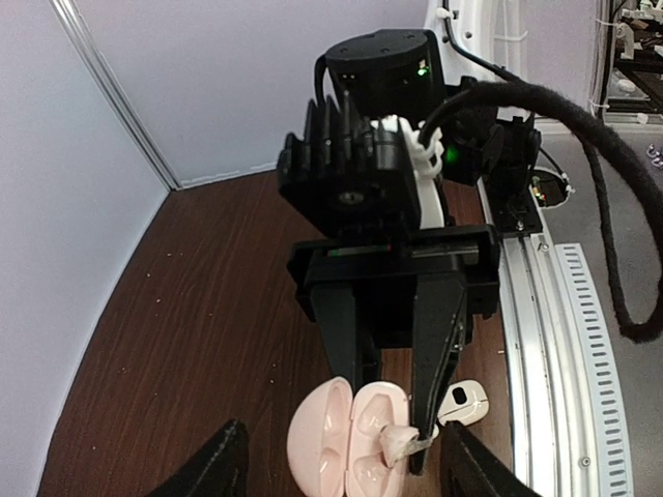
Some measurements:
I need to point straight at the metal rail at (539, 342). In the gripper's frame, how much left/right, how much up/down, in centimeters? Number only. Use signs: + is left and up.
[-22.0, -13.8]
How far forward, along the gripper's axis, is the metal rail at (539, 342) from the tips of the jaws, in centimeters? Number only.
21.1
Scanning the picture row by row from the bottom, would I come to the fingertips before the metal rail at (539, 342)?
yes
